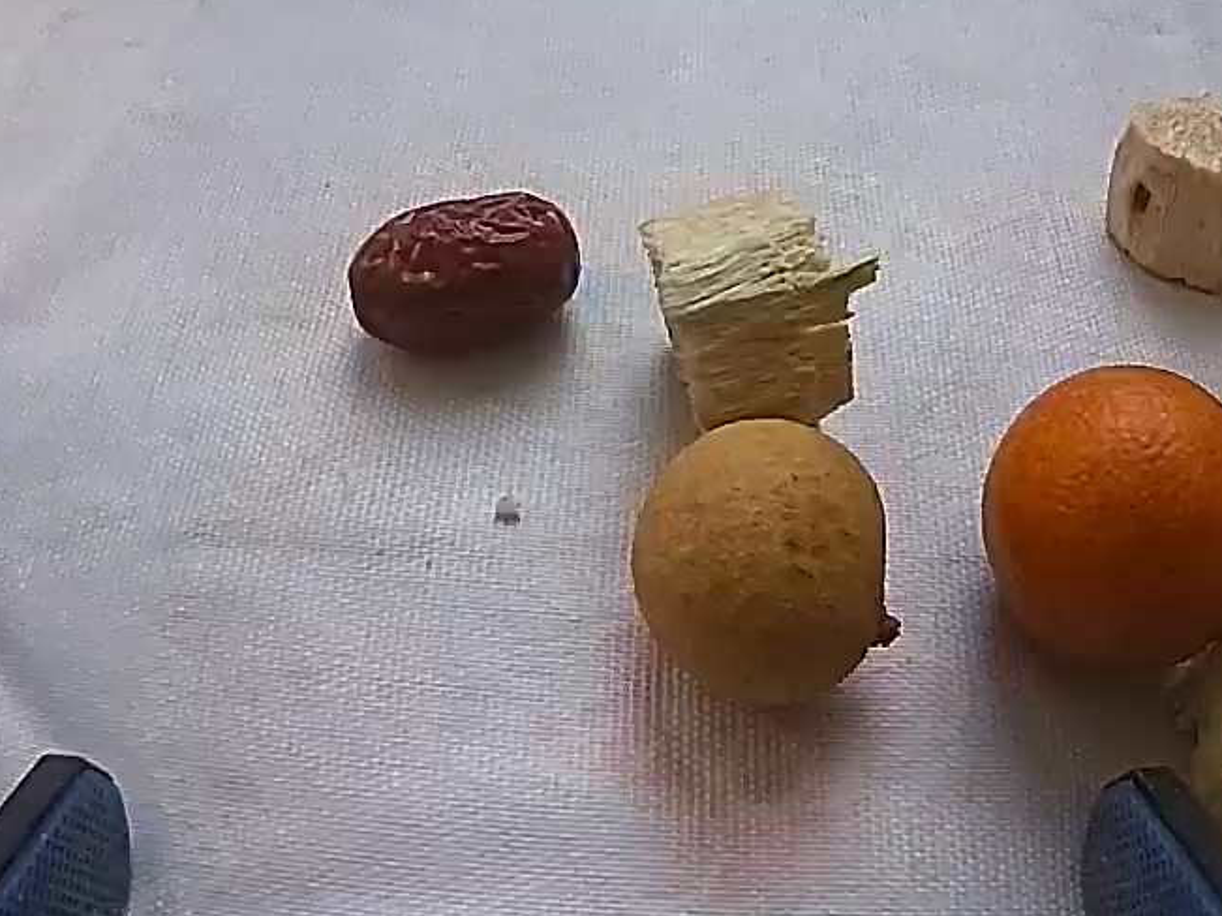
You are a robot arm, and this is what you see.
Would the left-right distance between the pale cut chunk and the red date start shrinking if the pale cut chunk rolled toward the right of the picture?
No.

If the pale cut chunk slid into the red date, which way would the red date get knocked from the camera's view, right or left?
Left.

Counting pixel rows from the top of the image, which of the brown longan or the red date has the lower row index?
The red date.

